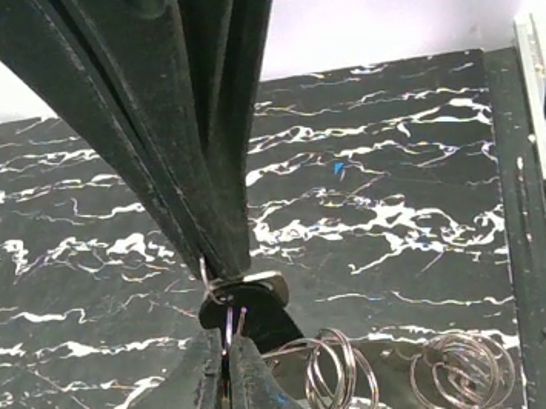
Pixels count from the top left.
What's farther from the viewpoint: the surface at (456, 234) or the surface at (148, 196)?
The surface at (456, 234).
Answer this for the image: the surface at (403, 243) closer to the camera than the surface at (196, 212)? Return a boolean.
False
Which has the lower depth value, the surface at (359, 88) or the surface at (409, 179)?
The surface at (409, 179).
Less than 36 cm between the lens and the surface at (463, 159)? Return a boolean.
False
